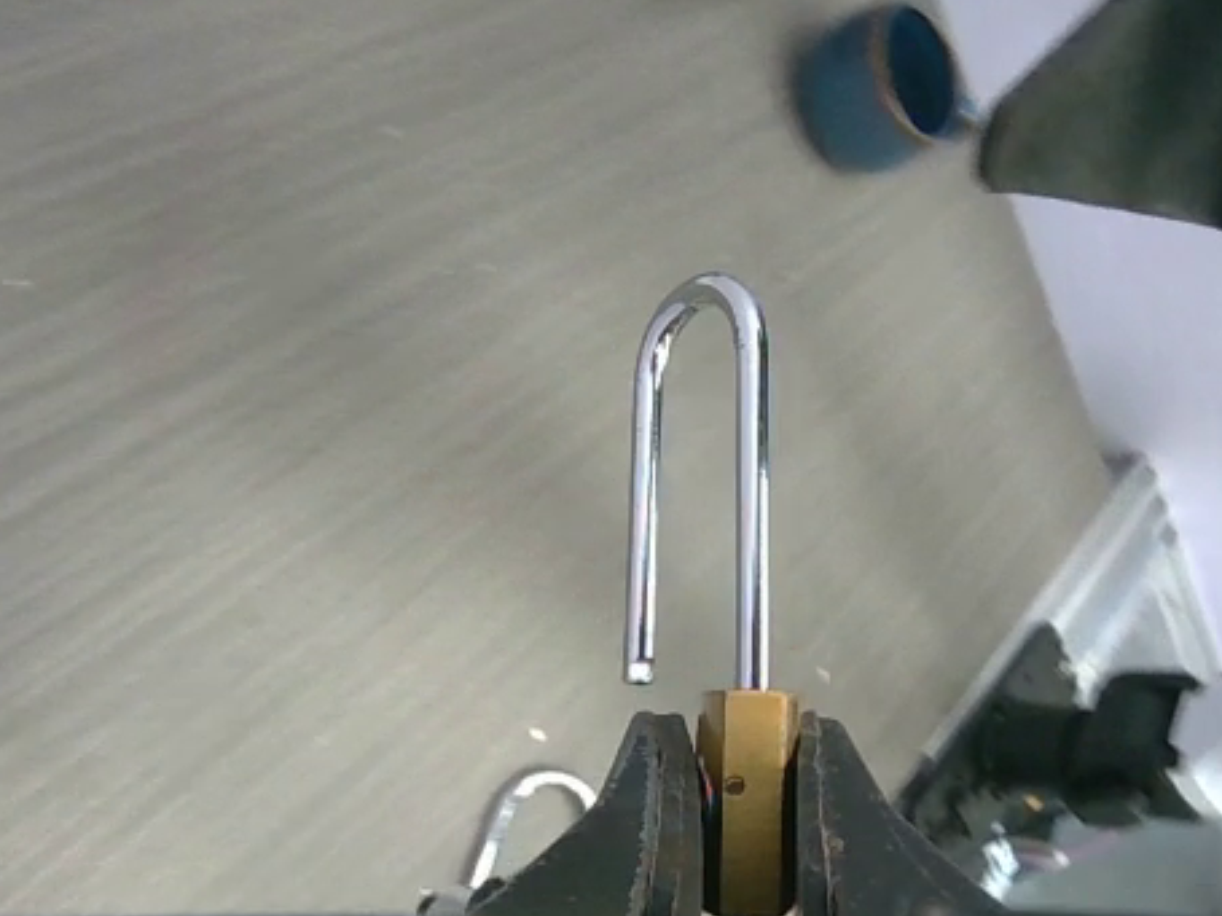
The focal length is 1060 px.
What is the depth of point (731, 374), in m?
0.556
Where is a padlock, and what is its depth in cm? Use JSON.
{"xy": [745, 740], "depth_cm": 12.3}
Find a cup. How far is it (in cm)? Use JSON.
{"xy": [882, 95], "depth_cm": 55.8}
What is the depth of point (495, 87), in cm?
46.3
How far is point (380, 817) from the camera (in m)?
0.420
